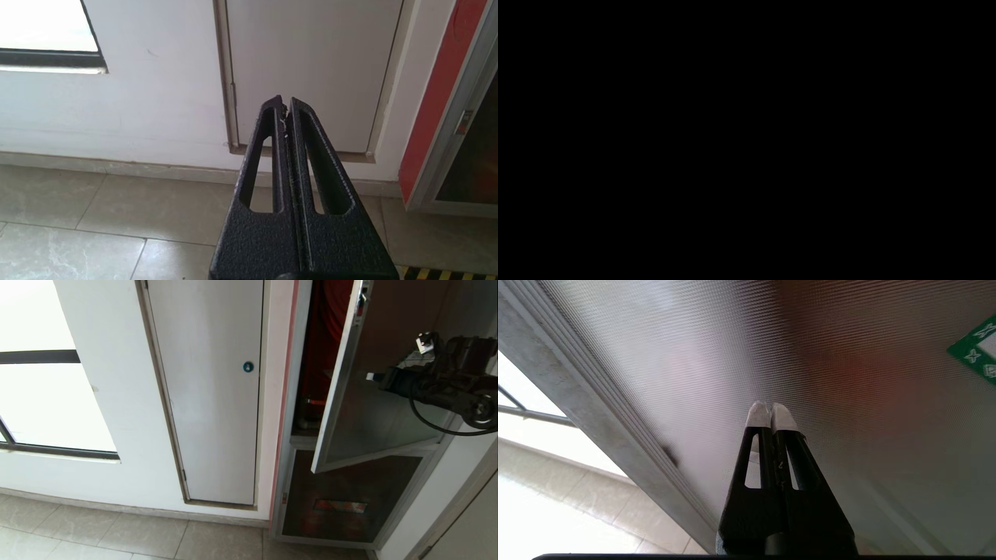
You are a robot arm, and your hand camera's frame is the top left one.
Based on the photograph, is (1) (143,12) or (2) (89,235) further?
(2) (89,235)

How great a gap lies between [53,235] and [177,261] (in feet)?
1.712

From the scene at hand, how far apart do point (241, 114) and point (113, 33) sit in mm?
516

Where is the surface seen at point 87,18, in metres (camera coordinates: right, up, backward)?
(-0.508, 0.384, -1.077)

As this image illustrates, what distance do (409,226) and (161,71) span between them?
3.553 feet

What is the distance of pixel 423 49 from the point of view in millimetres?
988

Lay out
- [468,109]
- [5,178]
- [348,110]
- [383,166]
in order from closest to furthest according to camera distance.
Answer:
1. [468,109]
2. [348,110]
3. [383,166]
4. [5,178]

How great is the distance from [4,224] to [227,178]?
918 mm

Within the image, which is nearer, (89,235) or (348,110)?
(348,110)

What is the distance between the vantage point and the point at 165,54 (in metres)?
1.130

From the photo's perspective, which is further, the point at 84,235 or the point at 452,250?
the point at 84,235

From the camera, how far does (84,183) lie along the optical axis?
155.5 cm

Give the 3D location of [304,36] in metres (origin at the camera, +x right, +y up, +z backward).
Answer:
(0.172, 0.319, -1.051)

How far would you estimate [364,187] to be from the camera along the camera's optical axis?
4.629 ft

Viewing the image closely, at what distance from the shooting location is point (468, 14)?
81.3 centimetres

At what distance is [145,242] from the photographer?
1.341m

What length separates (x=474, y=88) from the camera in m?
0.847

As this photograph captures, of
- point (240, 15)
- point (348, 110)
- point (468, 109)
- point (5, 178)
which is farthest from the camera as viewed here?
point (5, 178)

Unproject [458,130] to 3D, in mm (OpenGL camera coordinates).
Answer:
(579, 25, -943)

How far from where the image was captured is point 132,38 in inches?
43.67

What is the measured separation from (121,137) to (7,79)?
1.523ft

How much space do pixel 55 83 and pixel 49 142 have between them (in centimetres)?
35.6

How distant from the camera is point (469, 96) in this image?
863mm
